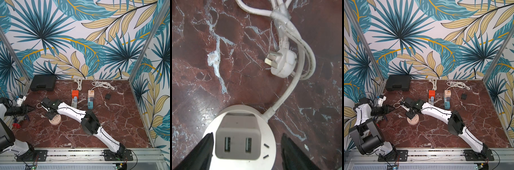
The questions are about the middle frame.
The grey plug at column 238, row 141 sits 3 in from the camera.
